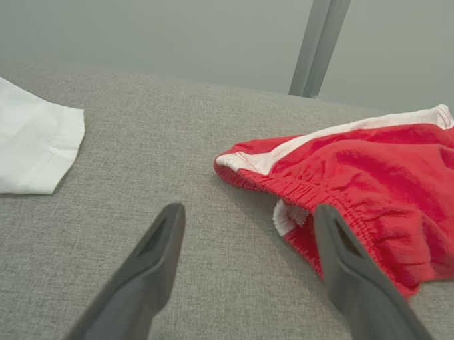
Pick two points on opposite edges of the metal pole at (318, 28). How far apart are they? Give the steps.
Physical span ~ 6.4 cm
Opposite edges: (306, 25), (339, 35)
Span in pixels = sqrt((339 - 306)**2 + (35 - 25)**2) = 34 px
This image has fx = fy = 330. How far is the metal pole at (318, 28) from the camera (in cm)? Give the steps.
Depth = focal length * physical span / span in pixels = 330 * 6.4 / 34 = 62.1 cm
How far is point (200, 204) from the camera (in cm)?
19.5
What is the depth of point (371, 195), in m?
0.156
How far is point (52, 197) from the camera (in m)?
0.179
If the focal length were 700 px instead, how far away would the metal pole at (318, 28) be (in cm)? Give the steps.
Depth = focal length * physical span / span in pixels = 700 * 6.4 / 34 = 131.8 cm
